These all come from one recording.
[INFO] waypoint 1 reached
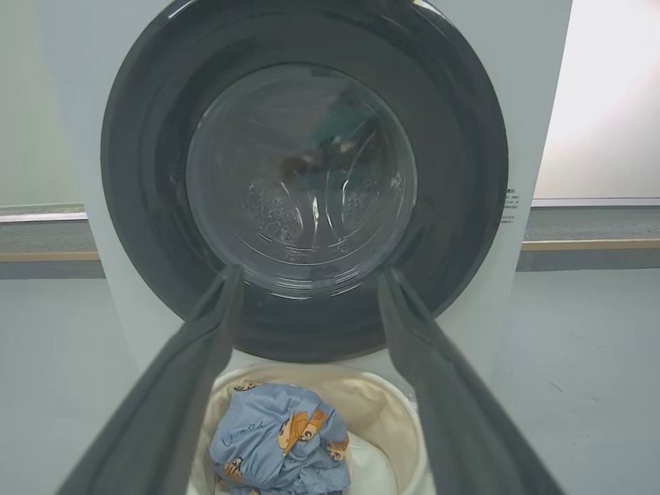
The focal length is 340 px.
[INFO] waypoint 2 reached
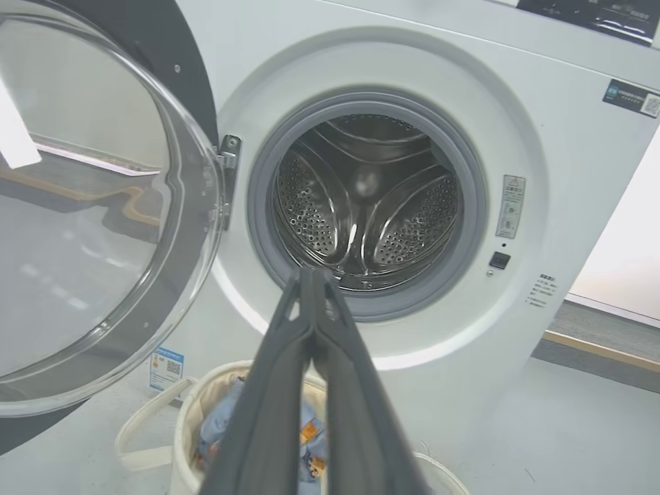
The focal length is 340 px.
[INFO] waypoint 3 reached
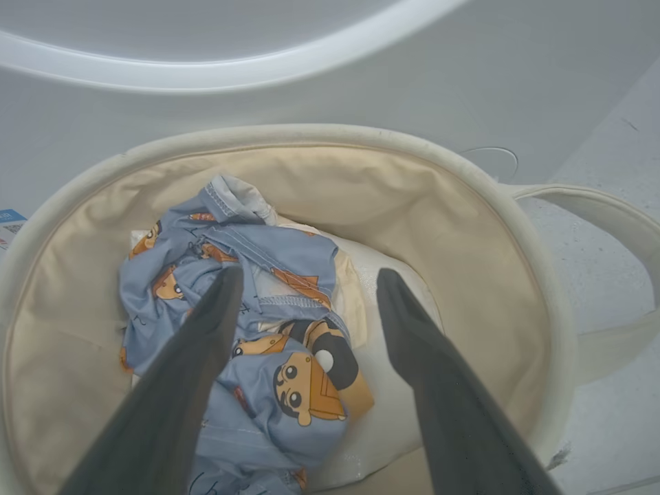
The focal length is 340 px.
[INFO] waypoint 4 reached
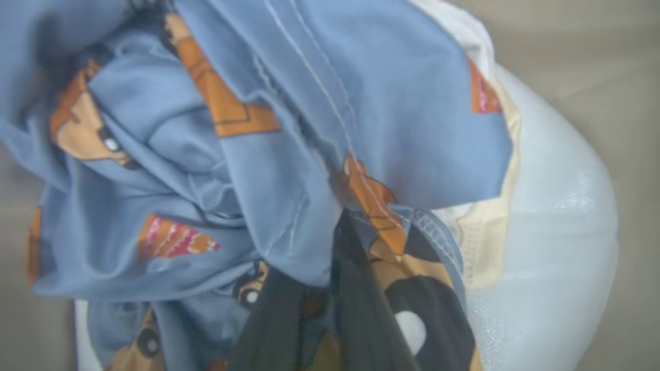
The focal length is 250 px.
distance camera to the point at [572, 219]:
180 millimeters.
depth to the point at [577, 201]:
180 millimeters.
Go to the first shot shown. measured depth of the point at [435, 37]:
327 millimeters.
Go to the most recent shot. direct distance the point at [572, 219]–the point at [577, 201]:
14 millimeters.
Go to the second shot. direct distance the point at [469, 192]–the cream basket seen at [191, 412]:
465 millimeters.
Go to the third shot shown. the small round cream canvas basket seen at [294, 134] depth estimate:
231 millimeters.
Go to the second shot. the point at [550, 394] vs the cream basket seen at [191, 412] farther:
The point at [550, 394].
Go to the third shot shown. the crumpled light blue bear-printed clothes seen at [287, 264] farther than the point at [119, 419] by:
186 millimeters.
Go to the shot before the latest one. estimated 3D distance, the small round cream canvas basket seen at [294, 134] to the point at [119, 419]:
203 millimeters.
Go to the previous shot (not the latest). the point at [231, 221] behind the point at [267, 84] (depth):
44 millimeters.
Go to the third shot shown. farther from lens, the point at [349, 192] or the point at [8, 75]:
The point at [349, 192].
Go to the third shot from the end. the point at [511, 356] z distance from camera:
494 millimeters.
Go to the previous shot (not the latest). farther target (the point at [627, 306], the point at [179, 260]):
The point at [627, 306].
